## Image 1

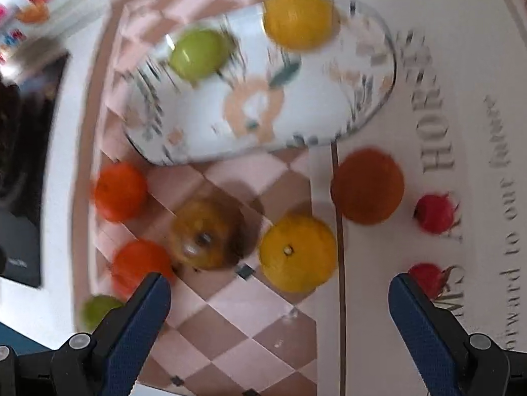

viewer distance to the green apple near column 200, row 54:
26.5 centimetres
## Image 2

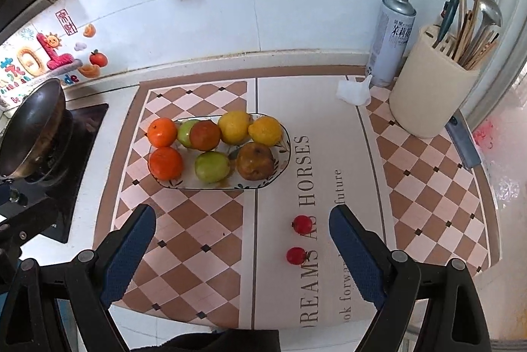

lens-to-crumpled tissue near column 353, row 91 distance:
48.6 centimetres
